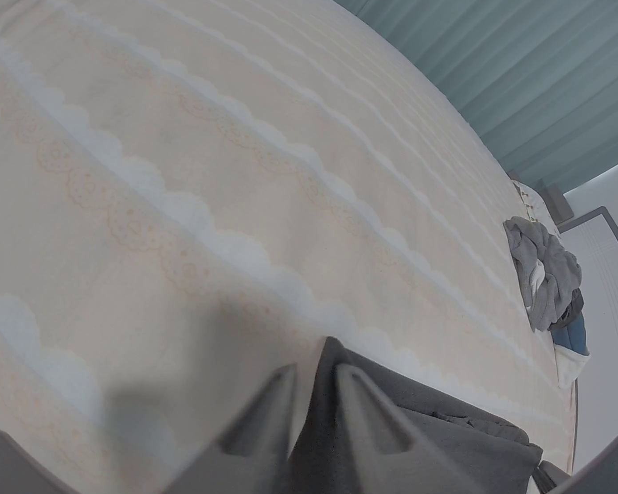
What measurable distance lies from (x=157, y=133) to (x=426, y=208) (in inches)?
8.45

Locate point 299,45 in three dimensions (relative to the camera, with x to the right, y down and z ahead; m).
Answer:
(-0.013, -0.242, 0.221)

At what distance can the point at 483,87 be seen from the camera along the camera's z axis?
91.0 cm

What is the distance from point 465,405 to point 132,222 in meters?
0.215

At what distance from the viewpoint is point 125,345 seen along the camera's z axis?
62mm

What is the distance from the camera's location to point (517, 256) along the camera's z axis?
12.80 inches

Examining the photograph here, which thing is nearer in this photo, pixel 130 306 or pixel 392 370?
pixel 130 306

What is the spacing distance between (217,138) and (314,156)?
62 mm

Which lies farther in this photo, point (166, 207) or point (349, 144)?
point (349, 144)

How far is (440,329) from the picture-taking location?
0.146 meters

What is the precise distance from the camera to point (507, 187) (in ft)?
2.294

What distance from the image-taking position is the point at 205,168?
0.103 meters

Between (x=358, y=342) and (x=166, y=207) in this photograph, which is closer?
(x=166, y=207)

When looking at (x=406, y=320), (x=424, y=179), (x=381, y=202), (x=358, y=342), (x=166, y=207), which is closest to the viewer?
(x=166, y=207)

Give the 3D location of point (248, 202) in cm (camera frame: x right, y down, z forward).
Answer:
(-2.9, -2.2, 10.8)

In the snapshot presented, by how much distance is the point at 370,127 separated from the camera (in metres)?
0.208

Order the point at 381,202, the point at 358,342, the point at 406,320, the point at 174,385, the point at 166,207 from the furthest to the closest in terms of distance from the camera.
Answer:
1. the point at 381,202
2. the point at 406,320
3. the point at 358,342
4. the point at 166,207
5. the point at 174,385

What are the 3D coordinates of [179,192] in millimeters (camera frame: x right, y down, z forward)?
(-57, -24, 92)

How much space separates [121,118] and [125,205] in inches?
2.13

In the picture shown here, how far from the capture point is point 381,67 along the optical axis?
369 mm

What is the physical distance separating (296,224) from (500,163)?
1728 millimetres

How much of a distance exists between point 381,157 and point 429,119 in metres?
0.290

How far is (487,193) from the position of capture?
40.3 cm
